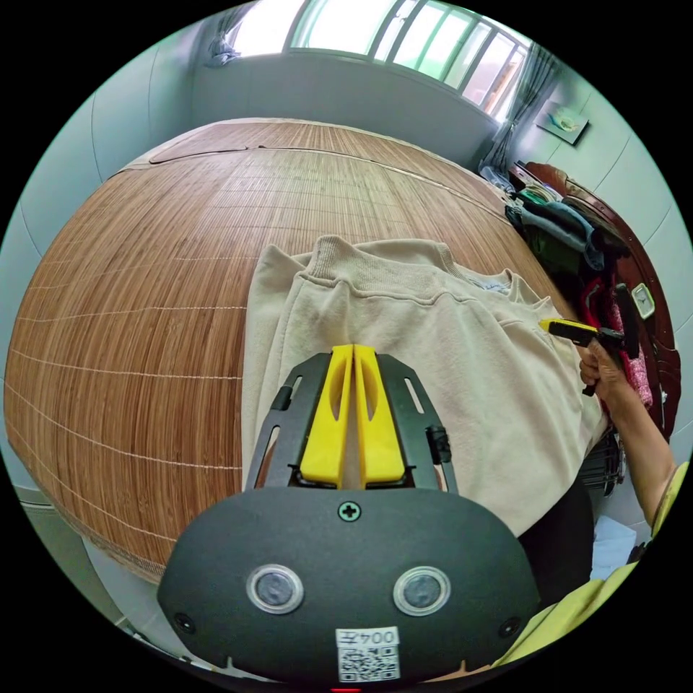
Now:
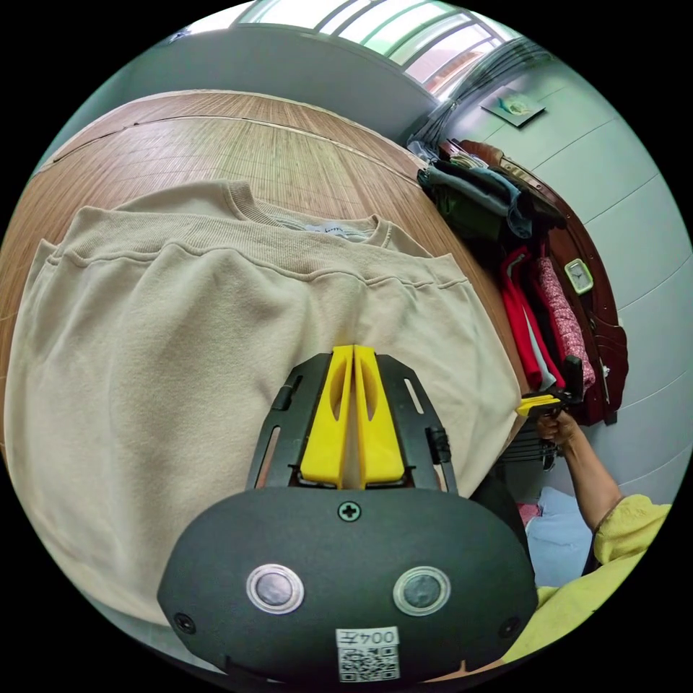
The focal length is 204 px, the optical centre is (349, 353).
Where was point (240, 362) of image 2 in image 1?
[499, 378]
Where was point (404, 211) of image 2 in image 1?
[513, 257]
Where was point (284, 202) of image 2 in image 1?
[457, 259]
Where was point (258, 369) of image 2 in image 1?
[506, 383]
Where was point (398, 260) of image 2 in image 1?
[528, 308]
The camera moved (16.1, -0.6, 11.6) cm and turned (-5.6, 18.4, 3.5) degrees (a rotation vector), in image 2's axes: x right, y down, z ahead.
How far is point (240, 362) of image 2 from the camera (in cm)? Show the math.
In image 1: (499, 378)
Lens distortion: too large to triangulate
Depth by eye ≈ 11.3 cm
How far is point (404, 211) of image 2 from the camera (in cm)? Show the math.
In image 1: (513, 257)
Lens distortion: too large to triangulate
Depth by eye ≈ 40.4 cm
